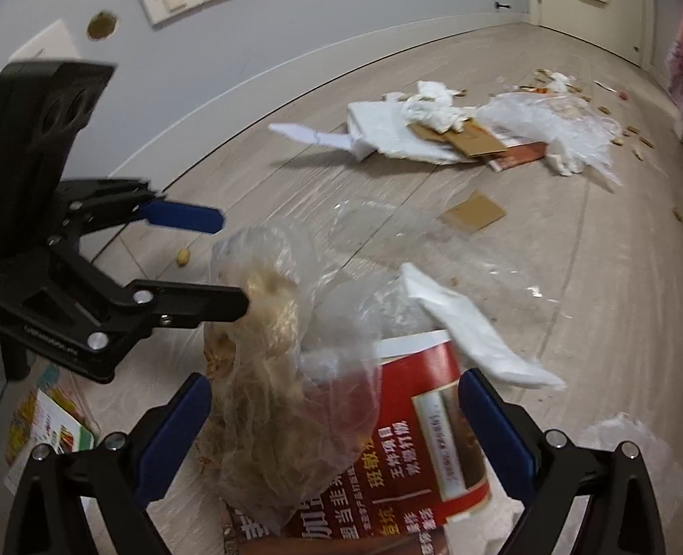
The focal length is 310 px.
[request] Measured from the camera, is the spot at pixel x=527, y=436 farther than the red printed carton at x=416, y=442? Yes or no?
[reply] no
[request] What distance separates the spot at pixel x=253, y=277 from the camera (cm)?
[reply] 16.3 cm
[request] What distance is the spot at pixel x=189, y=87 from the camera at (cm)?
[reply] 35.1 cm
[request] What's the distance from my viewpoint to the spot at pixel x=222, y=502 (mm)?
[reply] 153 mm
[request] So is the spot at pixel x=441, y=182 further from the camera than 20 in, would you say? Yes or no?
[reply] no
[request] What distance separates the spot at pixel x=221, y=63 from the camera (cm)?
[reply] 36.6 cm
